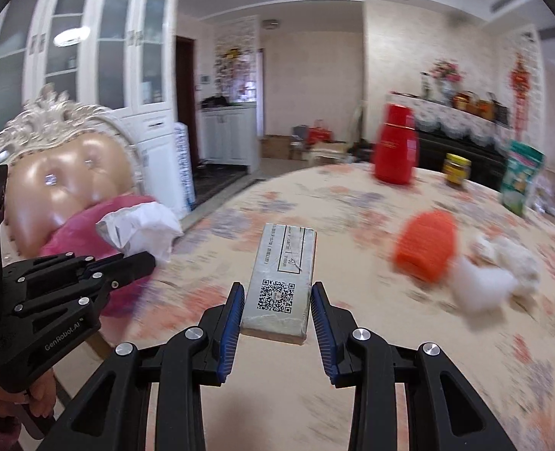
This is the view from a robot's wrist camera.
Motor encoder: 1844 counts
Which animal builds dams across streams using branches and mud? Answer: The beaver
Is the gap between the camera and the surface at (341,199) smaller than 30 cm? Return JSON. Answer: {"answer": false}
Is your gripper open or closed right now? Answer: It is partly closed, with its fingers on either side of an item.
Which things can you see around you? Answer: Table, tufted chair, white cabinets, red container, yellow-lidded jar, green pouch, orange item, QR-coded item
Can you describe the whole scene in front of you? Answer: I'm in a home, looking across a table with a floral-patterned covering. Between my black fingers is a pale rectangular item with a QR code, and at the left a hand holds another black device by a crumpled white item. Farther back are a red container, some blurry orange and white items, a tufted chair with an ornate frame and white cabinets.
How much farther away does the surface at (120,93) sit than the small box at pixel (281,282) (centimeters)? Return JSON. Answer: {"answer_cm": 102.0}
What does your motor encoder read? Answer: 1844 counts
